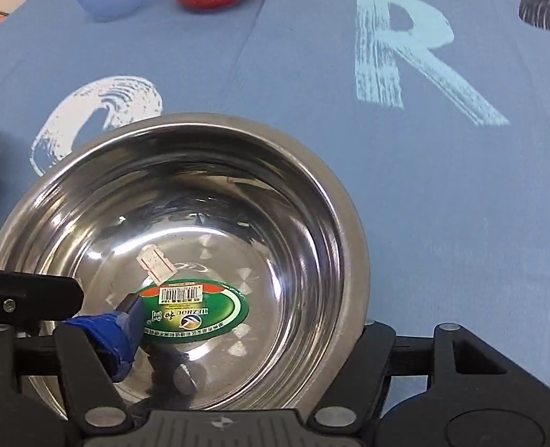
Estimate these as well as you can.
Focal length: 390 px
### So which is further, the spot at x=411, y=246 or the spot at x=243, y=294?
The spot at x=411, y=246

### How far into the scene is the spot at x=87, y=159, counting from the camera? Use centimetres.
14.6 cm

### In this image, is the spot at x=499, y=300 over 36 cm away from the camera? True or false?
False

### Is the spot at x=507, y=119 nearer than 20 cm to the camera or not? True or false?
False

### the camera and the spot at x=495, y=273 less than 8 cm apart? True or false?
False

### Estimate how far the spot at x=405, y=275 lies from the spot at x=87, y=159 in the physical scene. Use centimetres.
15.7 cm

### Say the depth of the spot at x=405, y=275. Use centimetres.
18.8 cm

